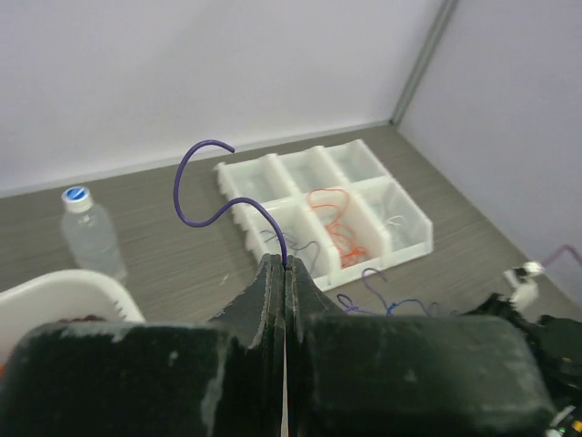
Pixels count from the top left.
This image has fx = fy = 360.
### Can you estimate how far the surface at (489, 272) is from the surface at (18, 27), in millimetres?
981 mm

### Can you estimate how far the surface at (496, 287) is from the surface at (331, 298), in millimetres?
375 mm

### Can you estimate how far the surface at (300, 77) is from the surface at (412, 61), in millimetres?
359 mm

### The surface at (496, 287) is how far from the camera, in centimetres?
76.0 cm

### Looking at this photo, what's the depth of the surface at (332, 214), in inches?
31.1 in

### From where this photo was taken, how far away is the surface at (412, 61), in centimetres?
99.7 cm

